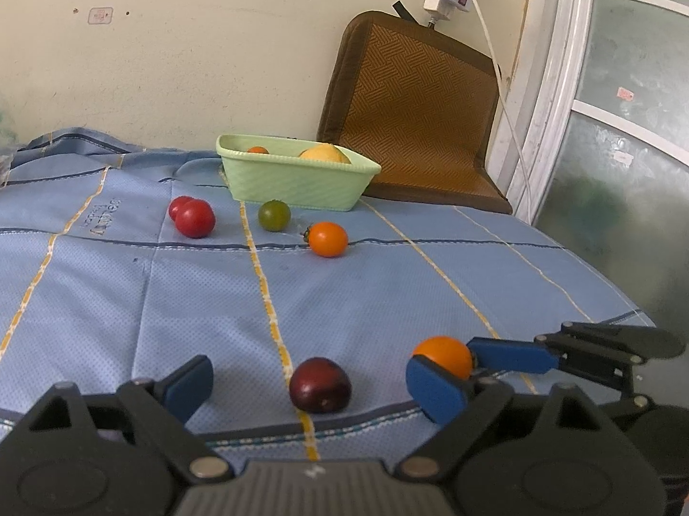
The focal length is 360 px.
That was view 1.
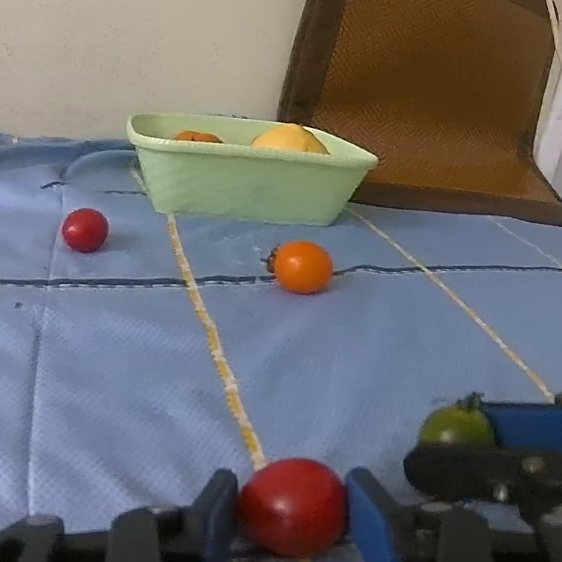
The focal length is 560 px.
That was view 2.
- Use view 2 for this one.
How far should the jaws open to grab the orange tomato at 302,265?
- 3.2 centimeters
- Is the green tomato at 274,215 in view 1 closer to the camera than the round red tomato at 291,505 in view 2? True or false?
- False
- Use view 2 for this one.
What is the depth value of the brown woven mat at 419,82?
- 54.0 centimeters
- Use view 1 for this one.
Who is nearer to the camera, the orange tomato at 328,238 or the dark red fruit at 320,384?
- The dark red fruit
